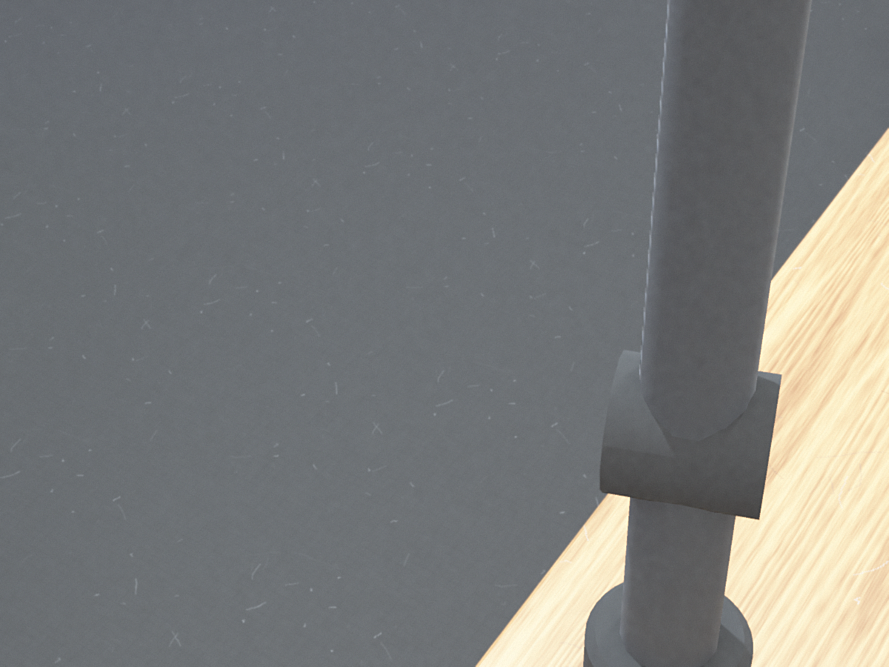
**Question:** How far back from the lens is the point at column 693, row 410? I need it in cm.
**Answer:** 51.0 centimetres

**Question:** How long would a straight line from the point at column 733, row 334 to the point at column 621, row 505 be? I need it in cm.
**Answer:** 24.3 centimetres

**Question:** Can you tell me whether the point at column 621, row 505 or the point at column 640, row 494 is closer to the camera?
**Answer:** the point at column 640, row 494

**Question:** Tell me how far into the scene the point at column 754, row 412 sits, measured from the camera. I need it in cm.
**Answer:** 51.7 centimetres

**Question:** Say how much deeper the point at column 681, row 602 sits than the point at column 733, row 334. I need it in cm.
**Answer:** 8.6 centimetres

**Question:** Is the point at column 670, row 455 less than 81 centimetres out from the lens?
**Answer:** yes

